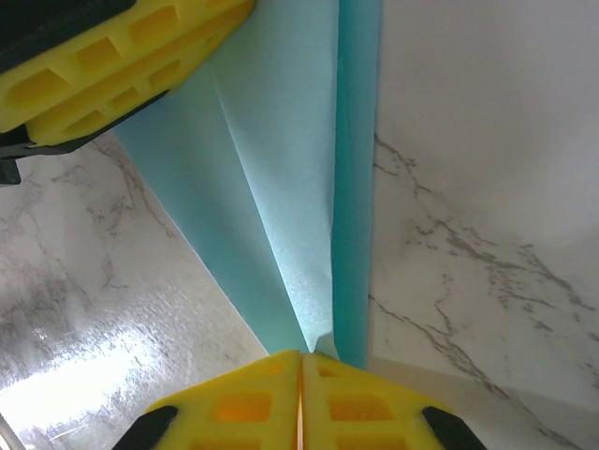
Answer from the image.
**Where along the depth axis is the paper at 282,188, counting from the camera?
A. 9.2 cm B. 5.3 cm C. 16.1 cm D. 3.0 cm**
A

**So how far away from us is the point at 144,87 in this picture?
A. 9.2 cm B. 6.4 cm**
A

**Need depth of the point at 136,262 from the camera.
A. 6.4 cm B. 3.1 cm C. 13.4 cm**
C

**What's the length of the vector from the paper at 282,188 to the point at 221,370?
A. 6.6 cm B. 4.7 cm**
A

**Which is farther away in this picture, the point at 26,349 or the point at 352,164?
A. the point at 26,349 B. the point at 352,164**
A

**From the camera, how far is the point at 226,377?
A. 7.5 cm B. 11.4 cm C. 5.0 cm**
A

**Tell me how far into the scene the point at 221,370 sits, measured from the camera.
A. 6.6 cm B. 38.4 cm C. 21.4 cm D. 11.9 cm**
D

